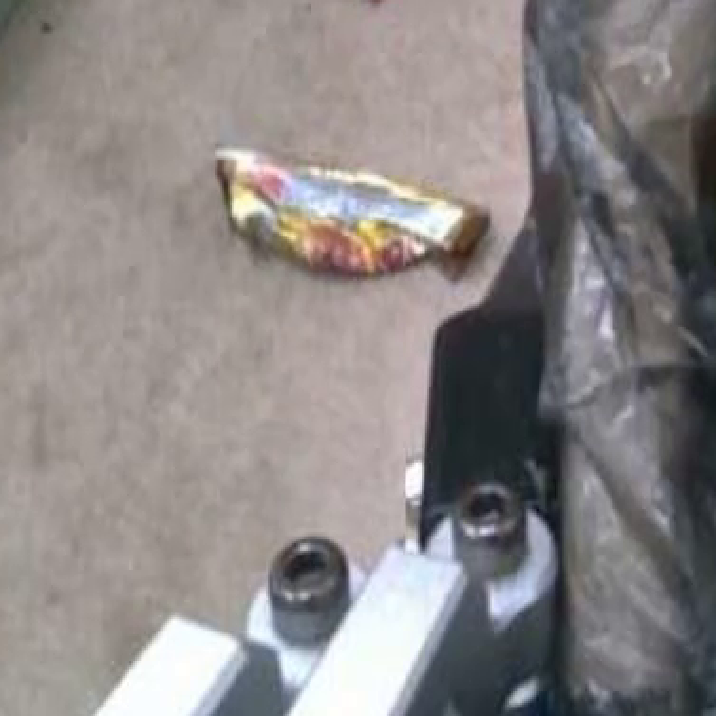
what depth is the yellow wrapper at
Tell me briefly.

Roughly 70.0 cm from the viewpoint.

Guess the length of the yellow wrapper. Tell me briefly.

About 19.0 cm, I think.

